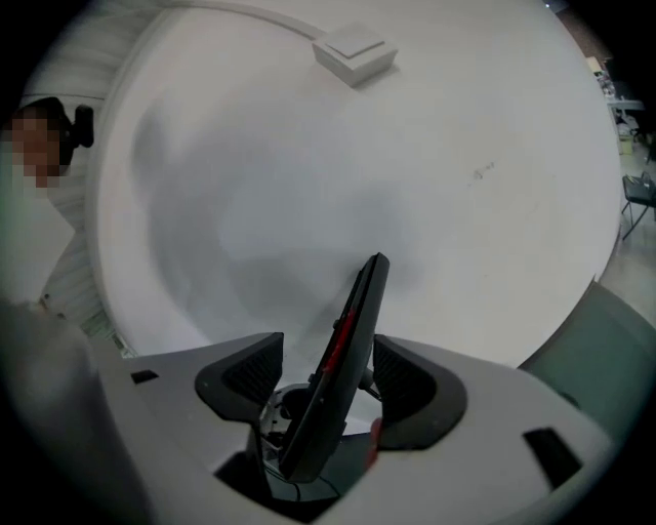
[request] In this picture, how far from the camera is the spot at pixel (328, 334)?
A: 0.08 metres
B: 0.32 metres
C: 0.16 metres
D: 0.64 metres
[reply] B: 0.32 metres
[request] Depth to the spot at pixel (217, 195), please.
A: 0.61 metres
B: 0.24 metres
C: 0.38 metres
D: 0.15 metres
[reply] B: 0.24 metres
[request] The spot at pixel (416, 318) is how far from the camera?
A: 0.28 metres
B: 0.16 metres
[reply] A: 0.28 metres
